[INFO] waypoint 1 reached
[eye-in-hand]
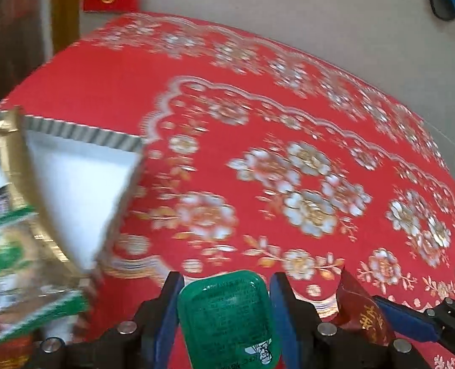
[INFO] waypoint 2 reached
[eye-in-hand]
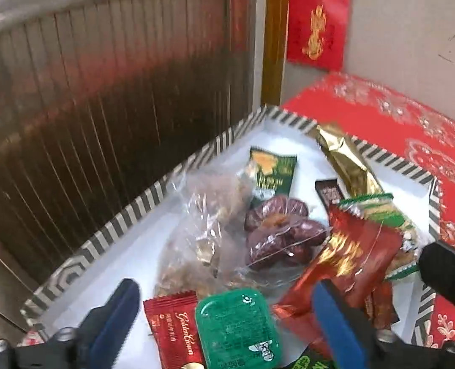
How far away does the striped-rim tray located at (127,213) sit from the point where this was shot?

17.9 cm.

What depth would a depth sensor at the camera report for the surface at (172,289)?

15.1 cm.

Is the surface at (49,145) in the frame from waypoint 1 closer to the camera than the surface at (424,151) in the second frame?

Yes.

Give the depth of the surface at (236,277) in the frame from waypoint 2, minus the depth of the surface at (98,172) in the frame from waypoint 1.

-4.8 cm.

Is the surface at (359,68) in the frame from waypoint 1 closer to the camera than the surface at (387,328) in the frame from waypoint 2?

No.

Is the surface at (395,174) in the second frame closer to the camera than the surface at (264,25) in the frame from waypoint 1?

Yes.

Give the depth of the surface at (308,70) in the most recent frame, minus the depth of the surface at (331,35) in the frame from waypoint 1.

18.7 cm.

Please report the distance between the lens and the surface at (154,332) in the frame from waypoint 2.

13.2 cm.

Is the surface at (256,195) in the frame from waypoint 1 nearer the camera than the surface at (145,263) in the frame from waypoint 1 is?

No.

